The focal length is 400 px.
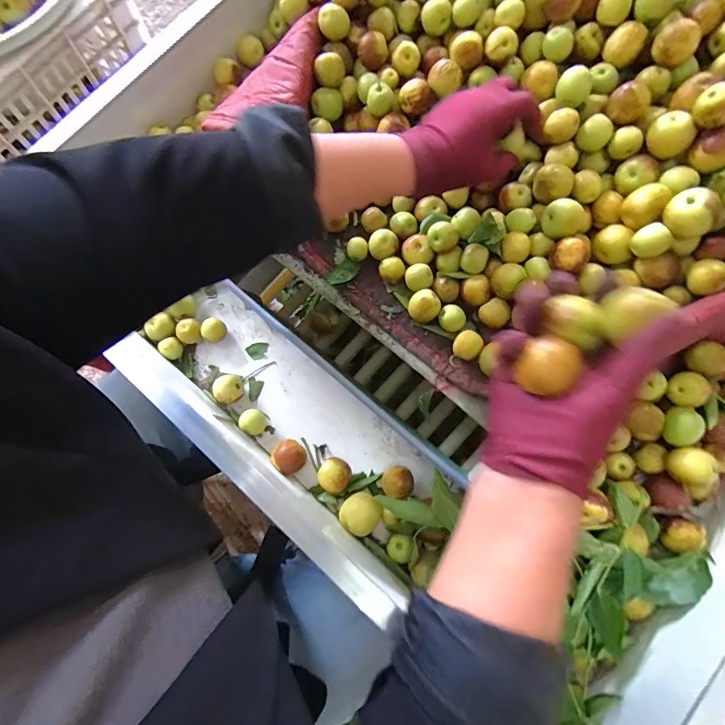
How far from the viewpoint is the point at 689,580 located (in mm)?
358

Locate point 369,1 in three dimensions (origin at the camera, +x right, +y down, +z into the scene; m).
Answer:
(0.008, -0.406, 0.451)

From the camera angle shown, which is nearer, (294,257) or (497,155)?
(497,155)

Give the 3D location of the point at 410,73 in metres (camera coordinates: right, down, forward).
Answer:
(0.055, -0.331, 0.460)

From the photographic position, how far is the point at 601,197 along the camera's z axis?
0.422 metres

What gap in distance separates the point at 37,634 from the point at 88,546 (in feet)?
0.126

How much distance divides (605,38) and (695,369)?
1.146 feet

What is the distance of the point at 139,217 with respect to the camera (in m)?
0.248

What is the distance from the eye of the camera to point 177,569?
0.247 metres

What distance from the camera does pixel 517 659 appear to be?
22.3 cm

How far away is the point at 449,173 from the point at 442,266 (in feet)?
0.381

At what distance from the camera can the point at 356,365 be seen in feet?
1.991

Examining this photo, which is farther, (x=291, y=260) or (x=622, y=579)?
(x=291, y=260)

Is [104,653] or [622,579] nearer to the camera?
[104,653]

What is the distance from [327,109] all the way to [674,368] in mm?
474

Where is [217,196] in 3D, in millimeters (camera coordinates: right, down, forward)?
(-97, -111, 268)

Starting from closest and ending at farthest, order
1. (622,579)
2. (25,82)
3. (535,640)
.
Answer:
1. (535,640)
2. (622,579)
3. (25,82)

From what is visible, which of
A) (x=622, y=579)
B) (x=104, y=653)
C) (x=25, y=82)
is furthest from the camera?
(x=25, y=82)

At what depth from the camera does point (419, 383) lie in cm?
56.2

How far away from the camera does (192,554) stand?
0.262m

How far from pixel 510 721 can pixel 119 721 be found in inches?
7.65

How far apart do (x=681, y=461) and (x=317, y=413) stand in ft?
1.188

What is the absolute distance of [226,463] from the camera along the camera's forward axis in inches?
13.82
